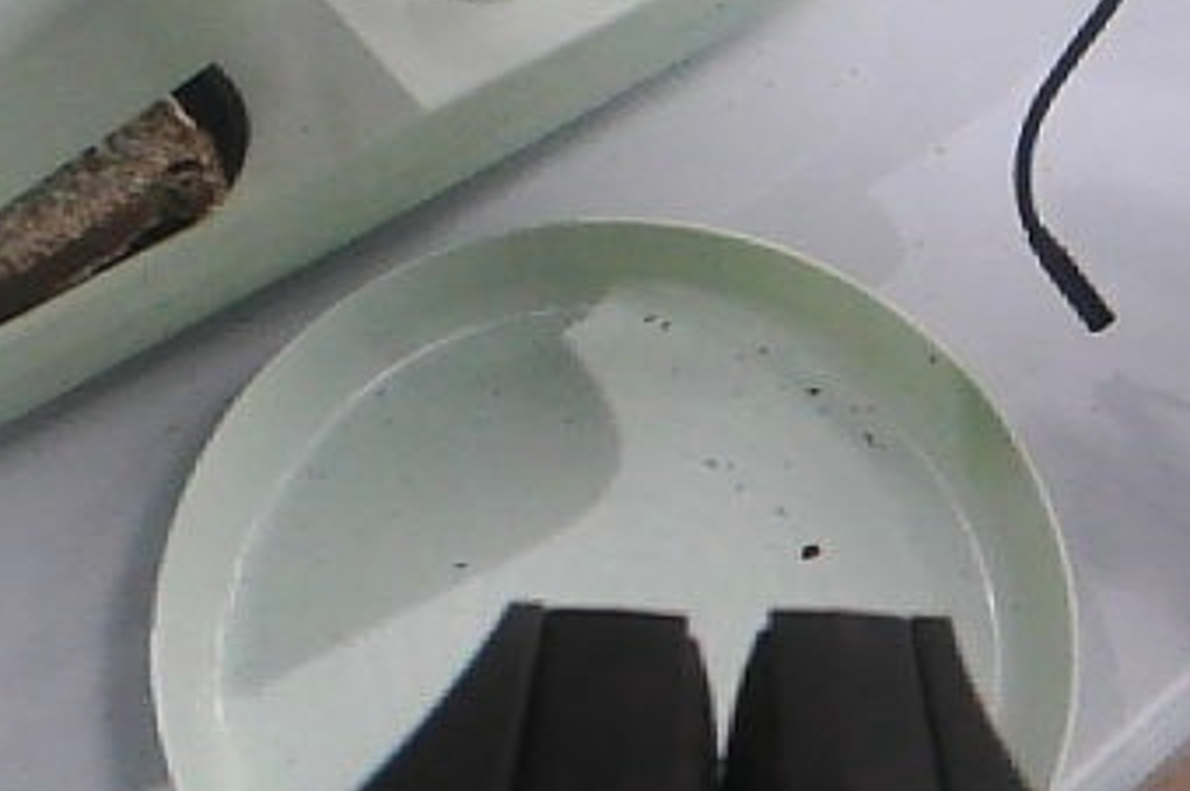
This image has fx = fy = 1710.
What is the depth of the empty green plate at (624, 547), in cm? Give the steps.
Actual size ≈ 18.2 cm
Opposite edges: (160, 584), (1032, 475)
Size in pixels = √((1032 − 160)² + (584 − 475)²) = 879 px
Distance = focal length × actual size / size in pixels = 1710 × 18.2 / 879 = 35.4 cm
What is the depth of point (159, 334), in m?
0.356
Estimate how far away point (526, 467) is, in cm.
37.7
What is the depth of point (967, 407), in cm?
38.3
